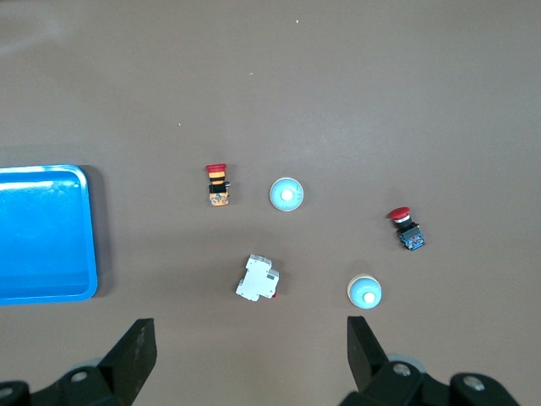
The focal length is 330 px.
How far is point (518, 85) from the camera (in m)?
0.61
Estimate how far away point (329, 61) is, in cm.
61.2
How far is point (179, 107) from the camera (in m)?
0.62
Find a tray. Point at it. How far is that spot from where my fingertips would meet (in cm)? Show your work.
Where the fingertips would meet: pixel (250, 323), depth ≈ 16.4 cm
Tray: pixel (47, 258), depth ≈ 65.2 cm
Forward = object depth - fingertip depth = 65.2 - 16.4 = 48.8 cm
Right of the fingertips ≈ -44.1 cm
Down from the fingertips ≈ 4.9 cm
Distance = √(forward² + right² + down²) = √(48.8² + (-44.1)² + 4.9²) = 66.0 cm
